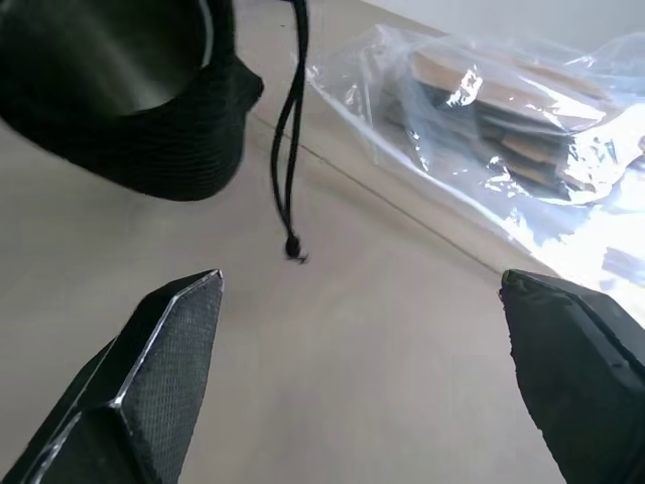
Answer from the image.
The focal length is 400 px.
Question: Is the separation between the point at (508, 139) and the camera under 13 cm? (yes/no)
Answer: no

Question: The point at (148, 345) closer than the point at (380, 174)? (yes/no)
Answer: yes

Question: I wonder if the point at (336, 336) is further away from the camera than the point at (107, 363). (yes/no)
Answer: yes

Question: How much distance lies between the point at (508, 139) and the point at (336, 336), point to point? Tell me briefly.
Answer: About 20.8 cm.

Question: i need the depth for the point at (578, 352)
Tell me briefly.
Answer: The depth is 6.9 cm.

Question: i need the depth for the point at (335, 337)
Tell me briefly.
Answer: 15.9 cm, roughly.

